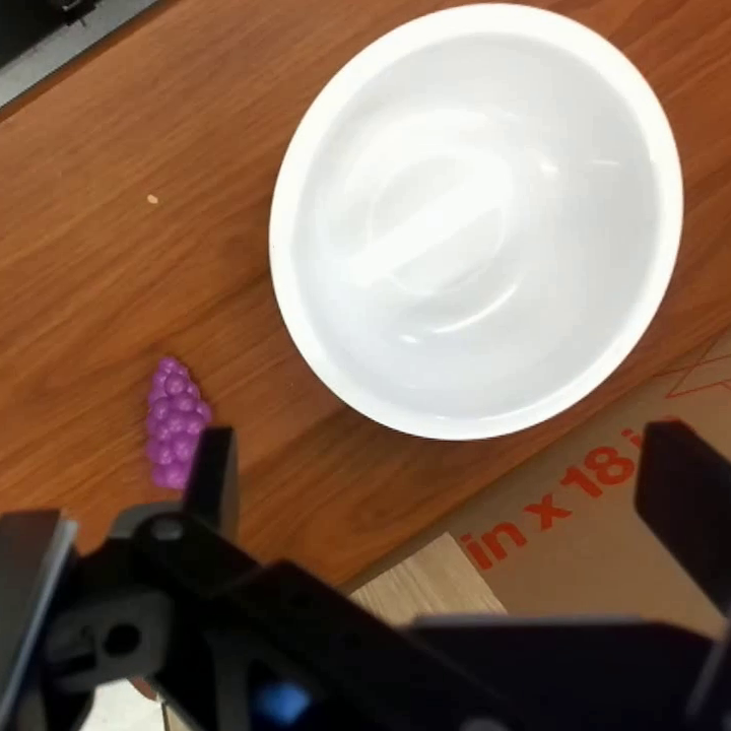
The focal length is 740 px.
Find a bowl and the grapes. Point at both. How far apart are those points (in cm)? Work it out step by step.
Bowl: pixel (474, 426), depth ≈ 38.2 cm
Grapes: pixel (175, 422), depth ≈ 39.7 cm
Difference in the image plane ≈ 15.6 cm
Depth difference = 39.7 − 38.2 = 1.5 cm
Straight-line distance = √(difference in the image plane² + depth difference²) = √(15.6² + 1.5²) = 15.7 cm
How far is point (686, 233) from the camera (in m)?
0.449
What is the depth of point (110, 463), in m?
0.428
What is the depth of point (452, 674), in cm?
7.5
